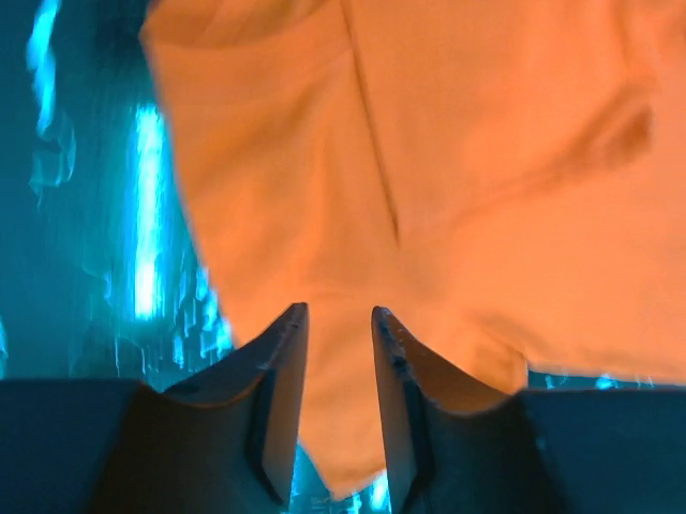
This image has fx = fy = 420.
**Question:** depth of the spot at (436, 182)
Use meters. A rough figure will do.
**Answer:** 0.22 m

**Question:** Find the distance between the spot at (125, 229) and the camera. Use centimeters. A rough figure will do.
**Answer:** 20 cm

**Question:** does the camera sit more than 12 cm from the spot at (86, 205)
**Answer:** Yes

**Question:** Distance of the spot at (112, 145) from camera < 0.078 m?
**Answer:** No

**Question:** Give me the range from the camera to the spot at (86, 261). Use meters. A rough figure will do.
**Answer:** 0.20 m

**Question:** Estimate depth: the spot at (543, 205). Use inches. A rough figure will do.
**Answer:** 10 in

